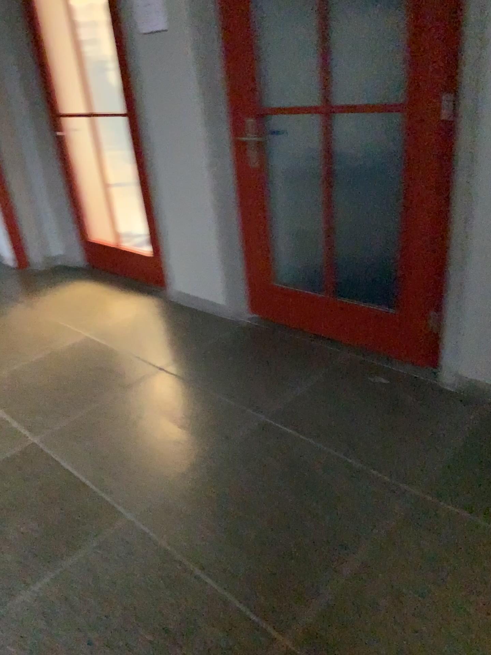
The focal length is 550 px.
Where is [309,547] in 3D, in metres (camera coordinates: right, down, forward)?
(0.20, 0.69, 1.65)

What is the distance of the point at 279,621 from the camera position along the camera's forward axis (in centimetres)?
145

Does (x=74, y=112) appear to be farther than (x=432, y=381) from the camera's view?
Yes

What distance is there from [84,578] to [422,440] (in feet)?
4.13

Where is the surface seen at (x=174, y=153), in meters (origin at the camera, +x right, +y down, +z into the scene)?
(-0.39, -0.92, 3.00)

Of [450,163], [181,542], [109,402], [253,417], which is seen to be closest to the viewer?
[181,542]

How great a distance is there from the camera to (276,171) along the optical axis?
3.20 m

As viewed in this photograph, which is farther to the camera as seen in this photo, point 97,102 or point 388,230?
point 97,102

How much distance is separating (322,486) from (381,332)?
93 cm

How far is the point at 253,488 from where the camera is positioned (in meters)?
1.91

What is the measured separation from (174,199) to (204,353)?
3.12 feet

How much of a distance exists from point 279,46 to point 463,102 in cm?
93

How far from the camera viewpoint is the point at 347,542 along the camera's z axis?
166cm

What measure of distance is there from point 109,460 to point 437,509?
1200mm

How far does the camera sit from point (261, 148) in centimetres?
267

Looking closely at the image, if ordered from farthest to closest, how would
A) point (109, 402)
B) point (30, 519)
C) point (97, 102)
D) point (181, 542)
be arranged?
1. point (97, 102)
2. point (109, 402)
3. point (30, 519)
4. point (181, 542)

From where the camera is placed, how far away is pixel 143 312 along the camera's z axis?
133 inches

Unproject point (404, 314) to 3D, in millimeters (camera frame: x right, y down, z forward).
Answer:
(711, -25, 2428)

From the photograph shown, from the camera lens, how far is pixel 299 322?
2887 millimetres

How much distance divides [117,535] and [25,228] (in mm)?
3059

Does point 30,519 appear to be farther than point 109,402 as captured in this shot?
No

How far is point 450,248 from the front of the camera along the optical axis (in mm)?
2178

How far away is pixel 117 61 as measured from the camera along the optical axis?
308cm
